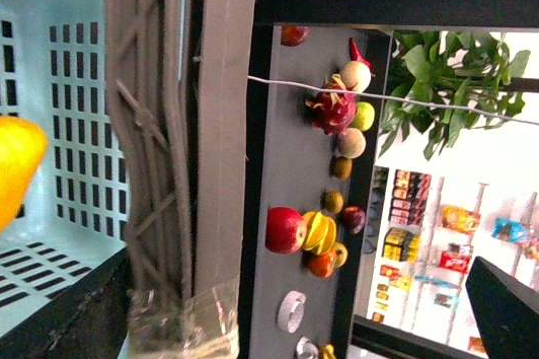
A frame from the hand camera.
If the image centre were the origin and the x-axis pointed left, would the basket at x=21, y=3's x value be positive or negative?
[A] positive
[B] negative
[A] positive
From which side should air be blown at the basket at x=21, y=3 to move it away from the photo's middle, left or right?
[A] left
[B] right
[B] right
